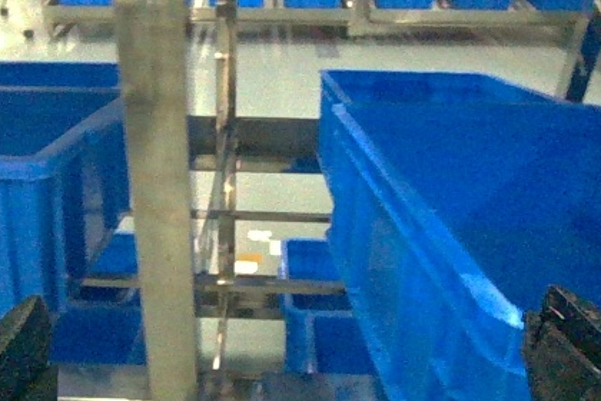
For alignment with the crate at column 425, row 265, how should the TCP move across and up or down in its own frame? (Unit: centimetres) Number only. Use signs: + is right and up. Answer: 10.8, -16.0
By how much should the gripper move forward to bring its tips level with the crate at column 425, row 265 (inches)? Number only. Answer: 8.4
